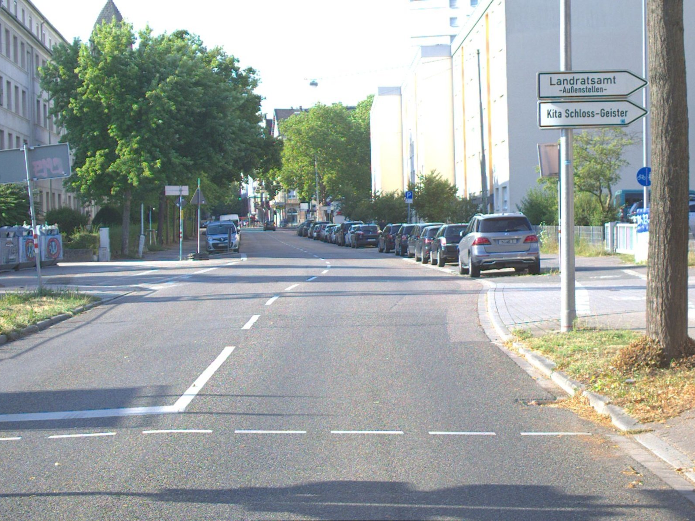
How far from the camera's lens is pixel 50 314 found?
24.3 meters

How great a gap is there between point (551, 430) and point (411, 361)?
205 inches

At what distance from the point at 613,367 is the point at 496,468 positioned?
4582 mm

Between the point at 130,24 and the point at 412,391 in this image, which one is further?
the point at 130,24

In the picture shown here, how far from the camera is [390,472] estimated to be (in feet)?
30.6

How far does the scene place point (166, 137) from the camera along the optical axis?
67474 mm

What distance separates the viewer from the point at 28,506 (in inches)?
324

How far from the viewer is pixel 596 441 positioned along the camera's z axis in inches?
421

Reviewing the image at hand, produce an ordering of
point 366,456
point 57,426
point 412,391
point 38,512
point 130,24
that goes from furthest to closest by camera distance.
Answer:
point 130,24, point 412,391, point 57,426, point 366,456, point 38,512

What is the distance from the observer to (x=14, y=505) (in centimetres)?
834

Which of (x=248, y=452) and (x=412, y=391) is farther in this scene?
(x=412, y=391)

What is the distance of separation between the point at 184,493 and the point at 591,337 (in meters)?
9.75

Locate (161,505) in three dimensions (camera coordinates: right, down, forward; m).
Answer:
(-1.02, 1.34, 8.18)

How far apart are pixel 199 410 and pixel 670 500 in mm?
4870

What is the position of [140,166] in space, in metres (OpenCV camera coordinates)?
(-9.29, -4.18, 66.92)

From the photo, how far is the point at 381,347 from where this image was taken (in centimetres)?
1792

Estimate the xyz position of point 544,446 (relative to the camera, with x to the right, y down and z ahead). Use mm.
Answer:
(1389, 1299, 10477)

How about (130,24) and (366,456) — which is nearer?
(366,456)

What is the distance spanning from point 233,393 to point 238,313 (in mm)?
10550

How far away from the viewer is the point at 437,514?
7995 mm

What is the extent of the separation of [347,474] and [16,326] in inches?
533

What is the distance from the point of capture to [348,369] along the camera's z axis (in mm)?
15629

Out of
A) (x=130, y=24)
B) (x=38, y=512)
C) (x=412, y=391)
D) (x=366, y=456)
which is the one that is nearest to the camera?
(x=38, y=512)
